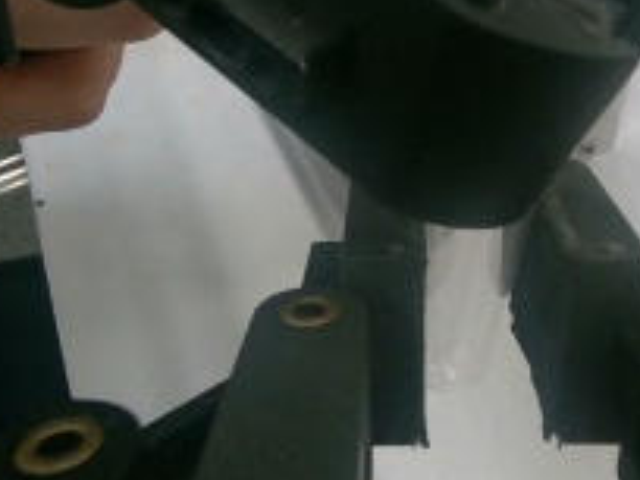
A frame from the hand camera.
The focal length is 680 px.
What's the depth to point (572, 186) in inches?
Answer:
3.5 in, roughly.
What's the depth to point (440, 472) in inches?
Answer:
8.0 in, roughly.
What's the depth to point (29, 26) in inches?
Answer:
5.0 in, roughly.
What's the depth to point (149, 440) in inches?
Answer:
2.7 in, roughly.
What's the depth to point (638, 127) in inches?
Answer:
10.5 in, roughly.
